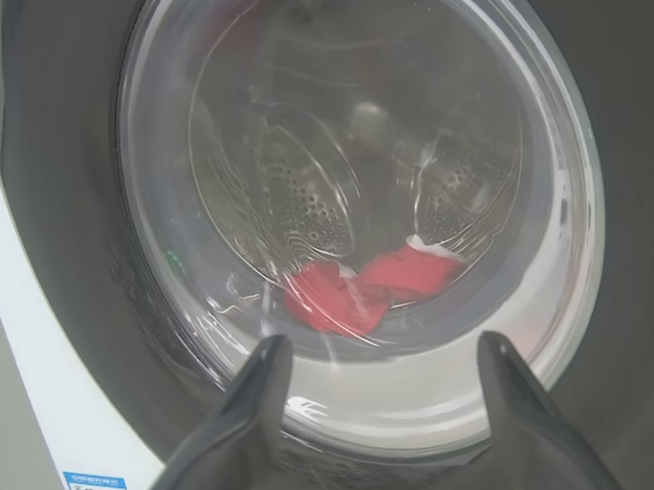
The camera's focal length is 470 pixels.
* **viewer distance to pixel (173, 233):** 405 mm
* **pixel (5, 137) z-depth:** 333 mm
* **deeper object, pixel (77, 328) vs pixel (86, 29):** pixel (77, 328)
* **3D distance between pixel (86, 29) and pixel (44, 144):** 82 mm
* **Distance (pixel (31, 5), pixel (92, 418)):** 367 mm
